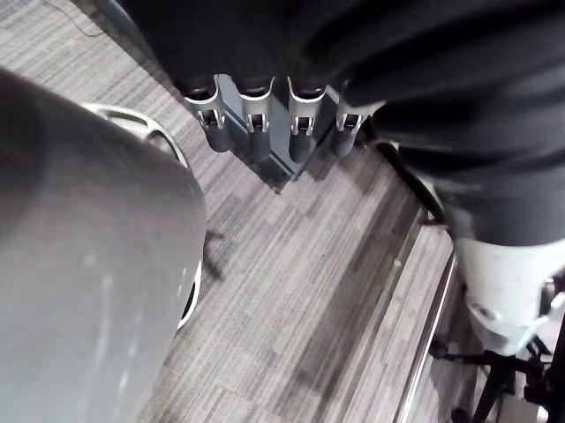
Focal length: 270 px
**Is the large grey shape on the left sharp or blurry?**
Rather blurry

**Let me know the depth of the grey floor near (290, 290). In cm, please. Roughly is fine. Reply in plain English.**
Seen from the camera, the grey floor near (290, 290) lies at a depth of 72 centimetres.

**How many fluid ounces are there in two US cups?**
Two US cups hold 16 US fluid ounces.

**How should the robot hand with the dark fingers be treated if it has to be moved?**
Support it by its solid base and avoid pulling on or bending the fingers.

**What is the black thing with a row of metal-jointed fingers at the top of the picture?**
A robot hand

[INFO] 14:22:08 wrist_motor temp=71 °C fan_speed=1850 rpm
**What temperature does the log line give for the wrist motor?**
71 °C

